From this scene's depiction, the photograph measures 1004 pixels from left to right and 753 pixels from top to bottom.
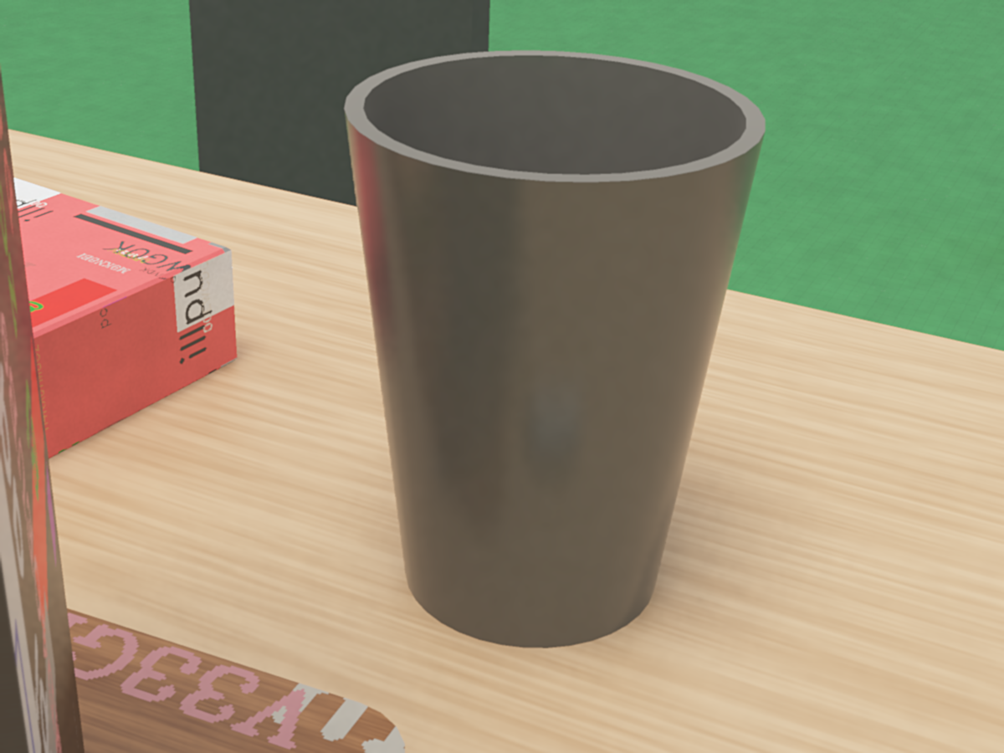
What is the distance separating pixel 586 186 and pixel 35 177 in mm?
292

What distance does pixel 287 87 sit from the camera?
248.0cm

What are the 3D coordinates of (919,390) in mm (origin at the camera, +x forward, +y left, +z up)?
(356, -99, -3)

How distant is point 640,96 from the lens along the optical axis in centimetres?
26.9

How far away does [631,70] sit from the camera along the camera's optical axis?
0.27 meters

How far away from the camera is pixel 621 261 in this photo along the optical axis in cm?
22.2

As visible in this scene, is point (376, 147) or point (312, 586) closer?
point (376, 147)

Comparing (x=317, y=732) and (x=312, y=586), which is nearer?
(x=317, y=732)

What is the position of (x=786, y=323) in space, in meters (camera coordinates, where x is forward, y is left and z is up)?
(0.387, -0.073, 0.014)

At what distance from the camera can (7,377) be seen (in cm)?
13.9

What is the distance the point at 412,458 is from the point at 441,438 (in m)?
0.01

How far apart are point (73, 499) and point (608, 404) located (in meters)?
0.12

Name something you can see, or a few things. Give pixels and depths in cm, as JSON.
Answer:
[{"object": "cup", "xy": [544, 320], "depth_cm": 22.7}]

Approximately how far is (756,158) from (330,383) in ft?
0.47

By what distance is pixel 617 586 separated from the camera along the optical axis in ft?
0.86

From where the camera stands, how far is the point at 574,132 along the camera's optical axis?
0.28 m

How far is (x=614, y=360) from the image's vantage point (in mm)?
233

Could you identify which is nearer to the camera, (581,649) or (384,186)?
(384,186)
